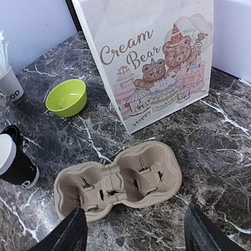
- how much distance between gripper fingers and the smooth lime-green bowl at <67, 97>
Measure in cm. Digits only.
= 43.3
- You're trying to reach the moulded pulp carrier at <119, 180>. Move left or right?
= left
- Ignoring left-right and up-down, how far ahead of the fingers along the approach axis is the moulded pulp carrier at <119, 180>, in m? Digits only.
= 0.144
